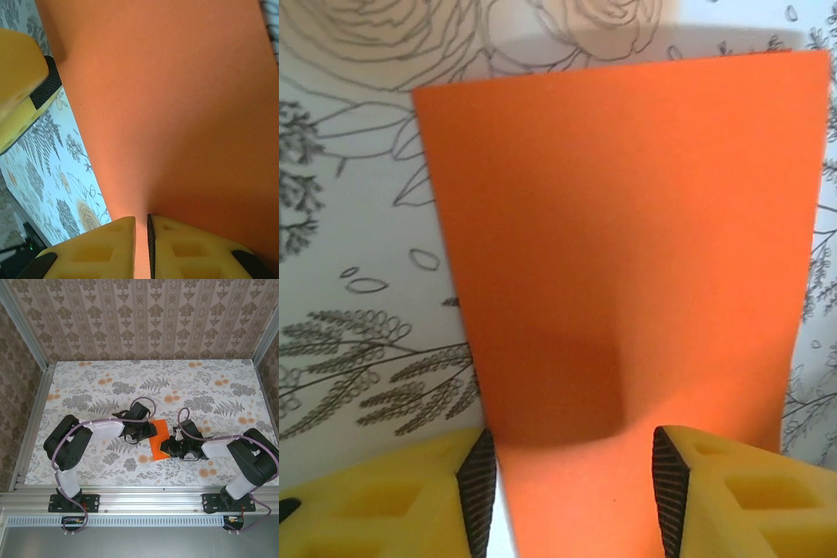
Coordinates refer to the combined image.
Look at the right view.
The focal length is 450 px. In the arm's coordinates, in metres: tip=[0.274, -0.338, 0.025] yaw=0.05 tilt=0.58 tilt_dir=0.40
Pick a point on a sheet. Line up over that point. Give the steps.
Sheet: pixel (631, 233)
Spot straight below the gripper: (556, 428)
Error right in the image ≈ 0.018 m
Error up in the image ≈ 0.042 m
Image right, in the arm's axes = (cos(yaw), sin(yaw)) = (cos(0.05), sin(0.05)) = (0.999, 0.050)
Image up, in the arm's axes = (-sin(yaw), cos(yaw)) = (-0.050, 0.999)
Move = error right × image right + error up × image up = 0.018 × (0.999, 0.050) + 0.042 × (-0.050, 0.999) = (0.016, 0.043) m
Goal = tip + move = (0.274, -0.338) + (0.016, 0.043) = (0.290, -0.295) m
Length of the move = √(0.016² + 0.043²) = 0.046 m
Lined up already (within 0.02 m)? 0.046 ≥ 0.02, so no
